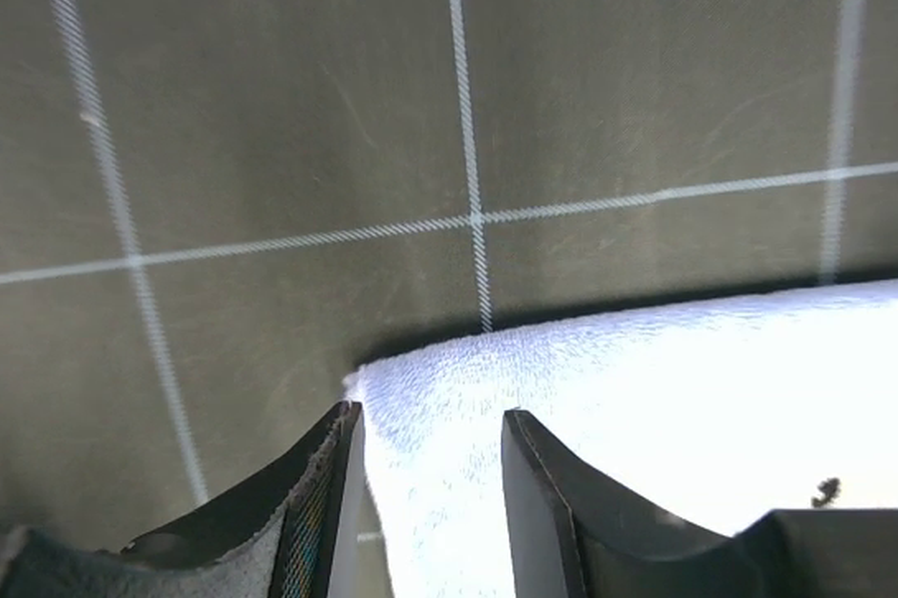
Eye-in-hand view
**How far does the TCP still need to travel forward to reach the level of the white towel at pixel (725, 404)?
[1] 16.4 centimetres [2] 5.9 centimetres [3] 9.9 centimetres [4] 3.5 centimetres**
4

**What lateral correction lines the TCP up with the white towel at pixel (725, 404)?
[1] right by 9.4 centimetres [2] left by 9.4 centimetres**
1

